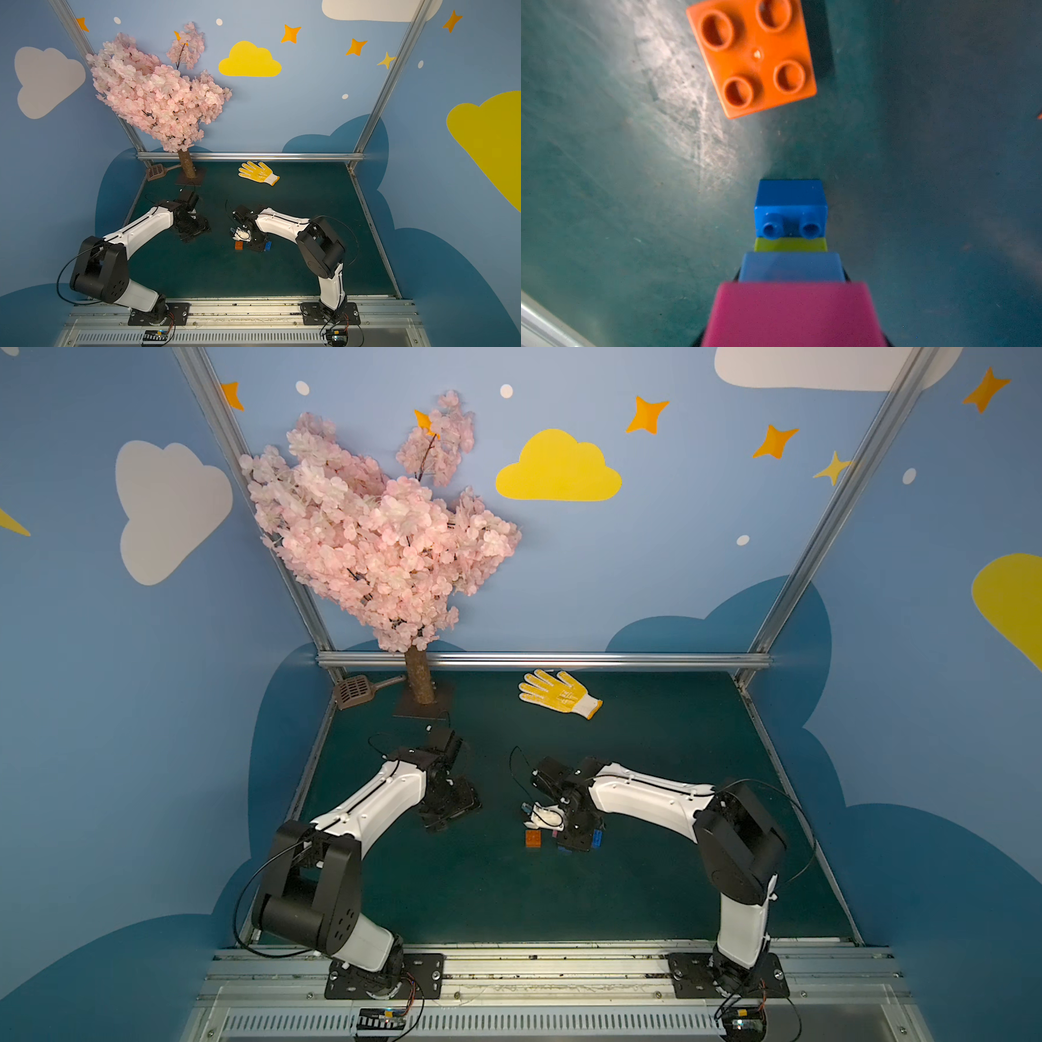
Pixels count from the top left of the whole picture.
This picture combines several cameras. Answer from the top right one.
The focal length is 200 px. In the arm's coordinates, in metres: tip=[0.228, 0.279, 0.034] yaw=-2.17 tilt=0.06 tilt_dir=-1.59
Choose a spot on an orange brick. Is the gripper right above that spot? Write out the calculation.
Orange brick: at (753, 50)
Spot straight below the gripper: (791, 235)
Error right in the image ~ -0.015 m
Error up in the image ~ 0.089 m
Image right, in the arm's axes = (cos(yaw), sin(yaw)) = (cos(-2.17), sin(-2.17)) = (-0.564, -0.826)
Image up, in the arm's axes = (-sin(yaw), cos(yaw)) = (0.826, -0.564)
Move = error right * image right + error up * image up = -0.015 * (-0.564, -0.826) + 0.089 * (0.826, -0.564) = (0.082, -0.038) m
Target = tip + move = (0.228, 0.279) + (0.082, -0.038) = (0.310, 0.241) m
Length of the move = sqrt(0.082**2 + (-0.038)**2) = 0.090 m
Lined up (within 0.02 m)? 0.090 >= 0.02, so no
